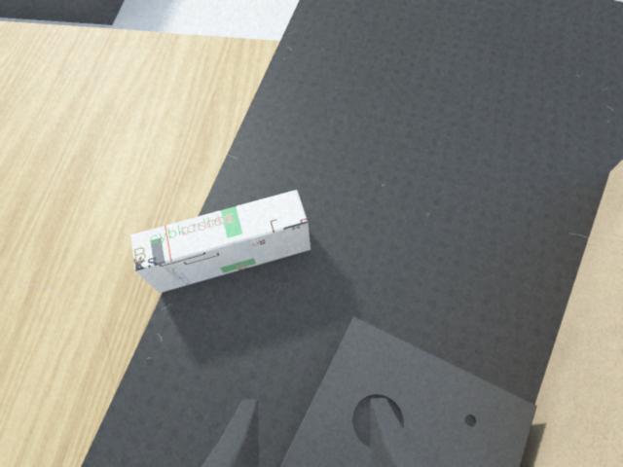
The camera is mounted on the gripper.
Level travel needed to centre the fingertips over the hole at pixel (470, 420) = 2.4 in
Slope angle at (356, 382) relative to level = 0 degrees
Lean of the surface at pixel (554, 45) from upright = 90 degrees
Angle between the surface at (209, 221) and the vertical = 90 degrees
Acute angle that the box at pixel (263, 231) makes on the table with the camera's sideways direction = 17 degrees
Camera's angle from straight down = 26 degrees
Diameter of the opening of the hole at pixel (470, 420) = 0.2 in
